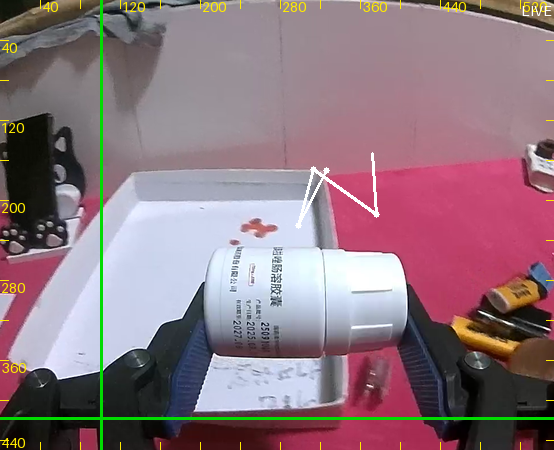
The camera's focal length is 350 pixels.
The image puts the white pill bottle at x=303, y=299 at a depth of 9.4 cm.
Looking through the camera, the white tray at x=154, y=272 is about 34.3 cm away.
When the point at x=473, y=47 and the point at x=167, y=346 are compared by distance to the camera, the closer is the point at x=167, y=346.
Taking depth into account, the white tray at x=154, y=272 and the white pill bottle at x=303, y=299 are 28.2 cm apart.
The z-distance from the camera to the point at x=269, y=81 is 42.2 cm.
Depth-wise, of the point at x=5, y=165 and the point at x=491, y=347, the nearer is the point at x=491, y=347.
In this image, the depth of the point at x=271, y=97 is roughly 43.3 cm.
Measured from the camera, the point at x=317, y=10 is 37.9 cm away.
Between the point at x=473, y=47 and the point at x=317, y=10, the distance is 24.7 cm.
